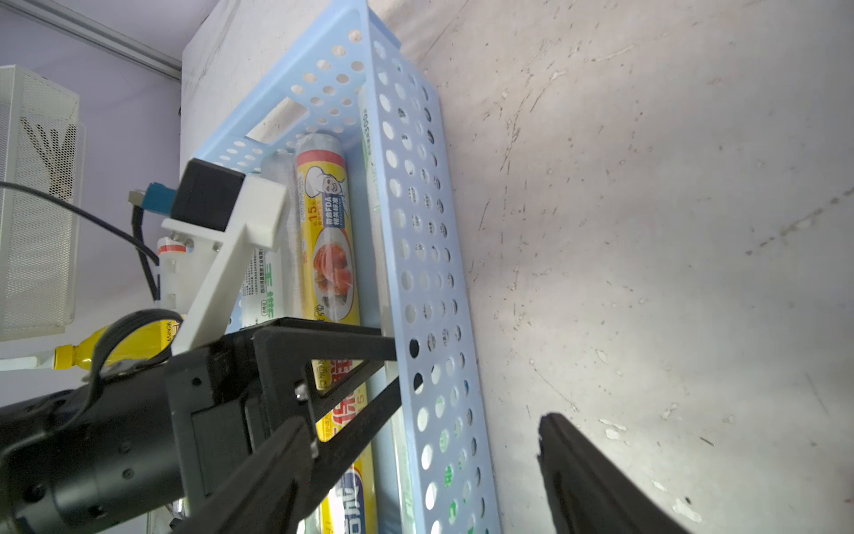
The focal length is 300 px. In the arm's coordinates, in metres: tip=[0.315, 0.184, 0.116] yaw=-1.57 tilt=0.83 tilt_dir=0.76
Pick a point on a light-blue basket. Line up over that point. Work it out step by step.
Light-blue basket: pixel (345, 56)
Spot straight below the gripper: (527, 369)
Error right in the image: about -0.086 m
Error up in the image: about 0.179 m
Image right, in the arm's axes = (cos(yaw), sin(yaw)) = (cos(-1.57), sin(-1.57)) = (0.001, -1.000)
Image up, in the arm's axes = (-sin(yaw), cos(yaw)) = (1.000, 0.001)
Move = error right * image right + error up * image up = -0.086 * (0.001, -1.000) + 0.179 * (1.000, 0.001) = (0.179, 0.086) m
Target = tip + move = (0.315, 0.184) + (0.179, 0.086) = (0.494, 0.270) m
Distance to move = sqrt(0.179^2 + 0.086^2) = 0.199 m
Lined up already (within 0.02 m)? 0.199 >= 0.02, so no
